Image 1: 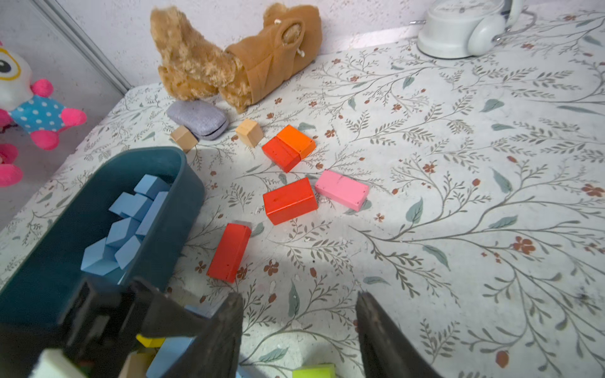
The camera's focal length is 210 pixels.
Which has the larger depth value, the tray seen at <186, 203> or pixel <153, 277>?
the tray seen at <186, 203>
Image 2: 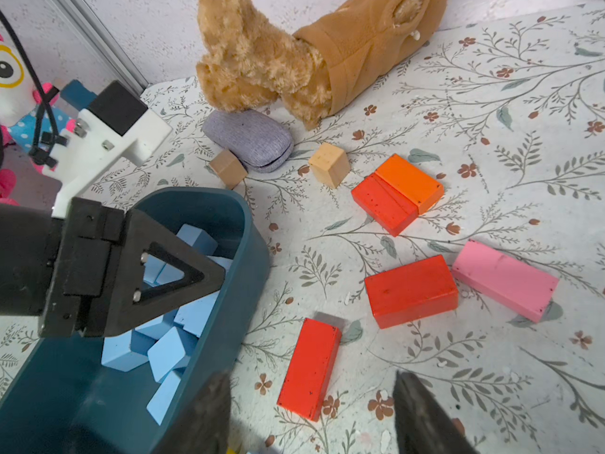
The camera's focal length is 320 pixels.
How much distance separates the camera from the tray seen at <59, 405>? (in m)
0.293 m
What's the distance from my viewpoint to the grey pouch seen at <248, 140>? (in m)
0.370 m
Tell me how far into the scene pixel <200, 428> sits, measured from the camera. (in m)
0.075 m
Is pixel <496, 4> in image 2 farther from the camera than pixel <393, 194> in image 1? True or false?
true
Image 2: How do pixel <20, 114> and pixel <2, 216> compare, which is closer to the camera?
pixel <2, 216>
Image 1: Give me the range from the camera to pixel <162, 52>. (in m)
0.292 m
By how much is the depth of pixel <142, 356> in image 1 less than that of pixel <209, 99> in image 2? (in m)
0.182 m
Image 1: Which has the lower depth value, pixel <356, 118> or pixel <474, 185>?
pixel <474, 185>
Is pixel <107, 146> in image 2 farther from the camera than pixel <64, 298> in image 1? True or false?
false
